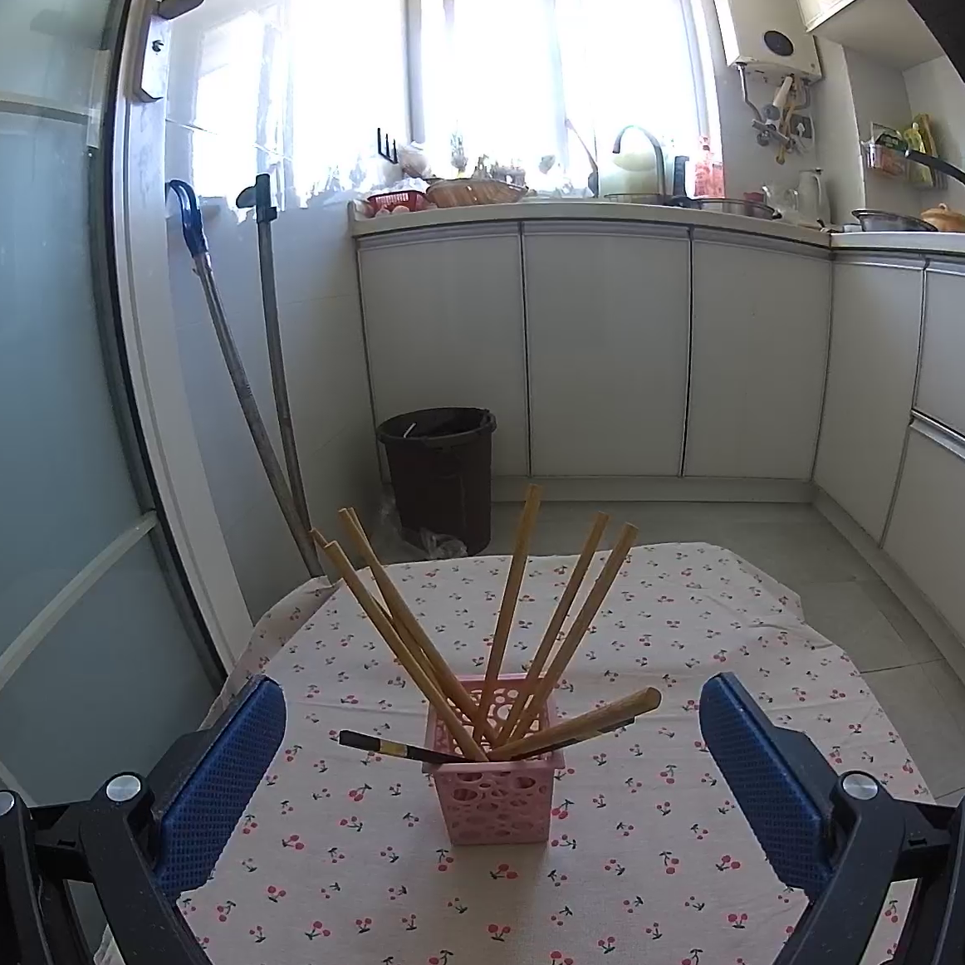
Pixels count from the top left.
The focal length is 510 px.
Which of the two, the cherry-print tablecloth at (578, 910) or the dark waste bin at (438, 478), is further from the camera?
dark waste bin
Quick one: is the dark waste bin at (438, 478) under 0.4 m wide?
yes
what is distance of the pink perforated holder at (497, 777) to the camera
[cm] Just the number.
26.2
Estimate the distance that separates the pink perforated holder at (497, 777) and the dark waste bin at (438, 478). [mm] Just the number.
823
